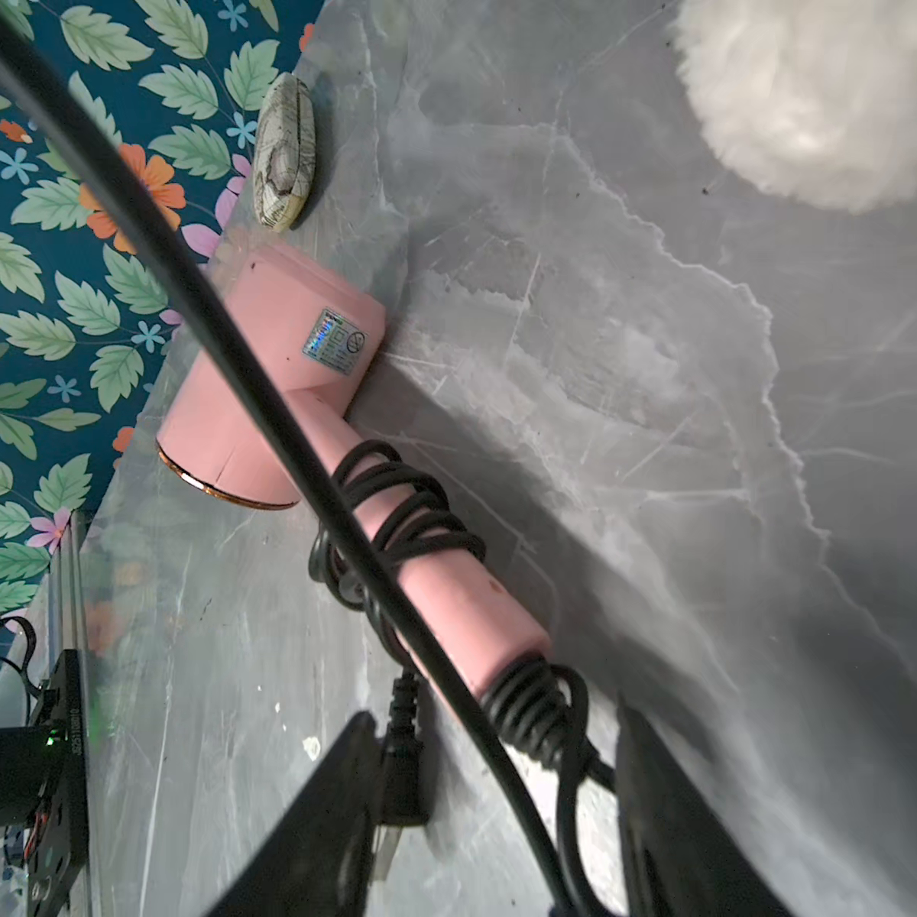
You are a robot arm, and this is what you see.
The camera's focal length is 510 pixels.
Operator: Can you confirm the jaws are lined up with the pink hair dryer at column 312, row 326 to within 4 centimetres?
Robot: No
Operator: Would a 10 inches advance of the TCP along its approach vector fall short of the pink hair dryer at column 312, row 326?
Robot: No
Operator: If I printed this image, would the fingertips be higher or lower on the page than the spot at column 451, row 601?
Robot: Lower
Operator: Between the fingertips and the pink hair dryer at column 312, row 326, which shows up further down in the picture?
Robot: The fingertips
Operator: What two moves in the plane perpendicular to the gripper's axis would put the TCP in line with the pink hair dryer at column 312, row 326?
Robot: Left: 8.0 centimetres and up: 2.8 centimetres
